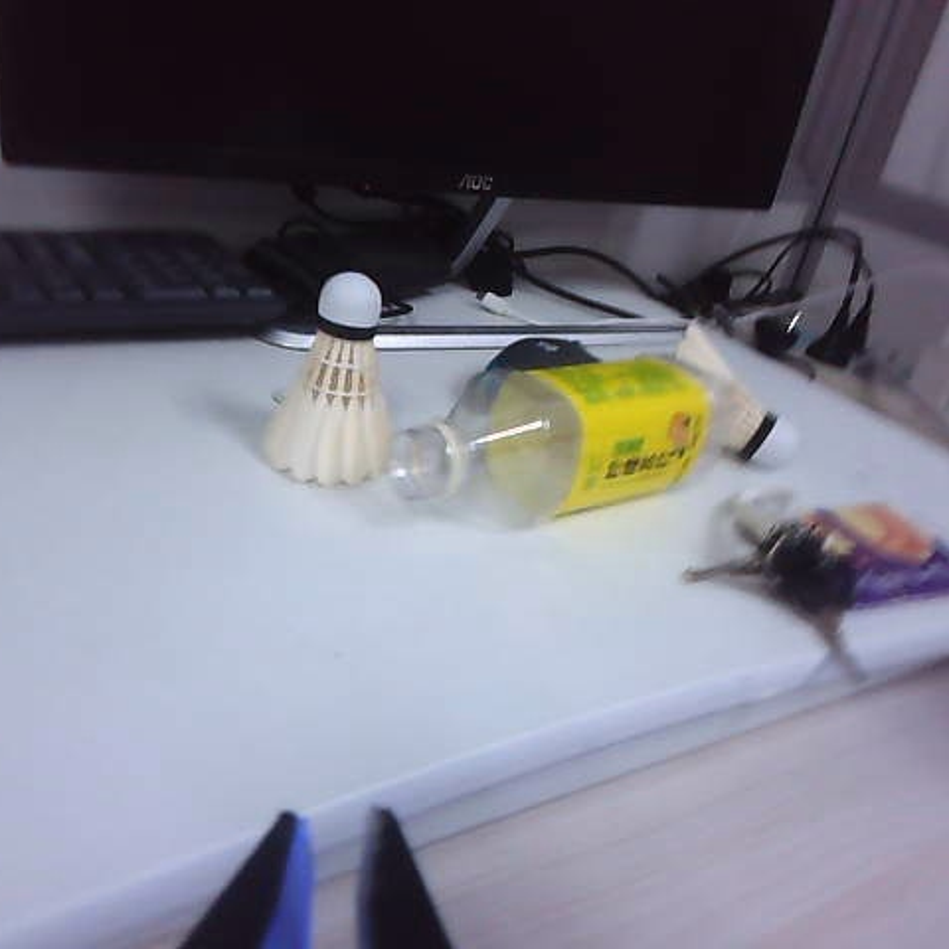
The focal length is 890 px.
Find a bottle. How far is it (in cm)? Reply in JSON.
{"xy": [534, 445], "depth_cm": 36.4}
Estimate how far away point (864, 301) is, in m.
0.796
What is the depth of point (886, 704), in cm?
42.2
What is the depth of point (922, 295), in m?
0.818
